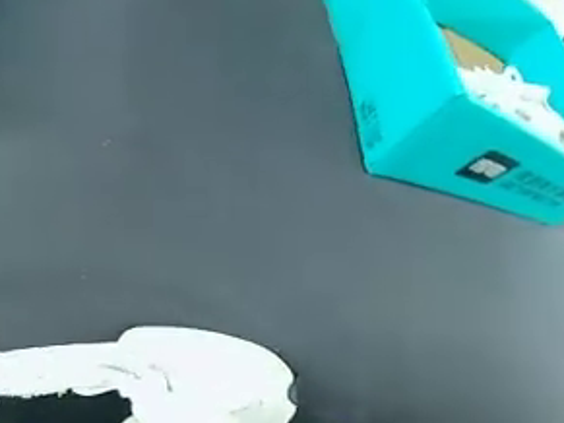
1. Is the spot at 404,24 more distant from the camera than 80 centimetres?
No.
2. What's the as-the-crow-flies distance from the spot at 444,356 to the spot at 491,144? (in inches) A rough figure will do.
8 inches or so.
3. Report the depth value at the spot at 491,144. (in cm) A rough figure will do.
Roughly 33 centimetres from the viewpoint.
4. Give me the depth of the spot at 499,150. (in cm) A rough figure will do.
34 centimetres, roughly.
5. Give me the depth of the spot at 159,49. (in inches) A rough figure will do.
Maybe 14 inches.
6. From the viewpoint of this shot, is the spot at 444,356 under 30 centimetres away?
No.
